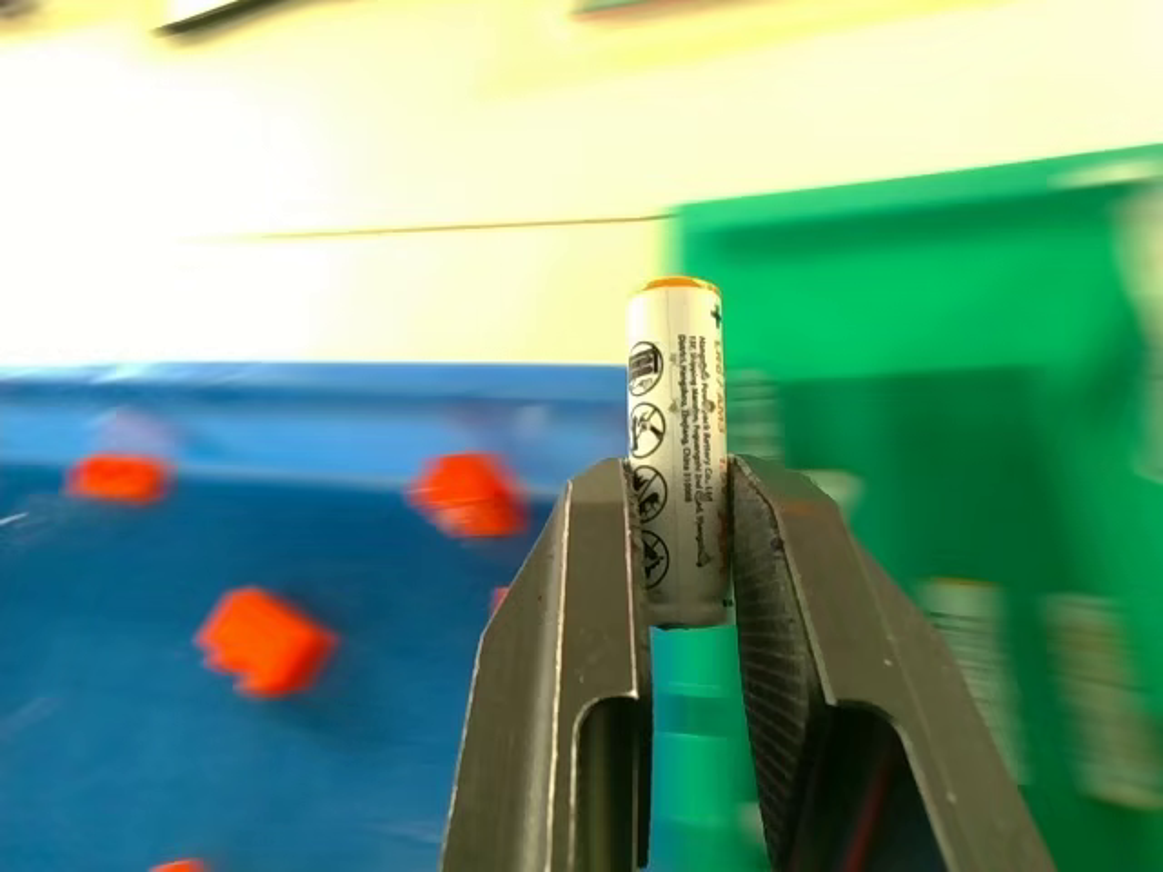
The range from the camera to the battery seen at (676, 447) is nine centimetres.
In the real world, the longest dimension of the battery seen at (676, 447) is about five centimetres.
